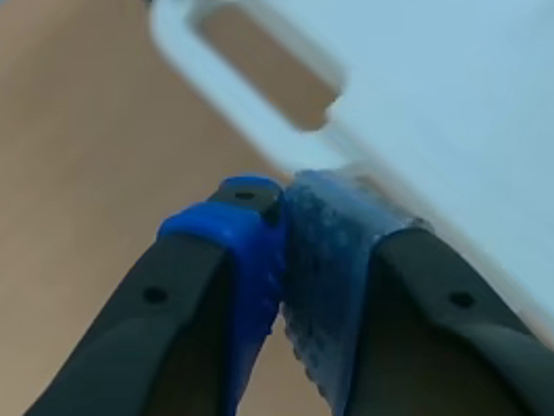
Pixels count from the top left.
| depth to the point at (309,261) (m) | 0.122 |
| the point at (473,78) or the point at (196,15) farther away | point at (196,15) |
| nearer of the point at (103,78) and the point at (484,107) | point at (484,107) |
| spatial distance the point at (484,107) to the point at (309,261) (m) | 0.210 |
| closer to viewer the point at (405,98) vs the point at (146,36) | point at (405,98) |
| distance the point at (196,15) to the point at (103,78) (m) | 0.298 |
| range the point at (405,98) to the point at (473,78) (m) | 0.027 |
